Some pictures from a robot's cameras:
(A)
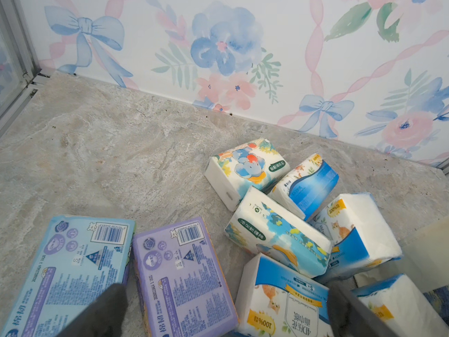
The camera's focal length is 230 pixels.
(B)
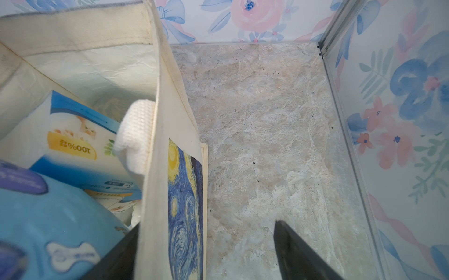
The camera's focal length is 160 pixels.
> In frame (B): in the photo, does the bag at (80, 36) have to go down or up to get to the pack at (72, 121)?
Down.
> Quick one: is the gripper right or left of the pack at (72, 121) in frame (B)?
Right.
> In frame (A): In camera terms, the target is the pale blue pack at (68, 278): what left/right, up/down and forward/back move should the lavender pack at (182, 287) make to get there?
Left by 4.6 inches / up by 0.9 inches / back by 1.2 inches.
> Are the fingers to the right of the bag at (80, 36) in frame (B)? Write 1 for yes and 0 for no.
1
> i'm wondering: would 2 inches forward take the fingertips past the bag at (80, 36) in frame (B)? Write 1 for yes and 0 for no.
0
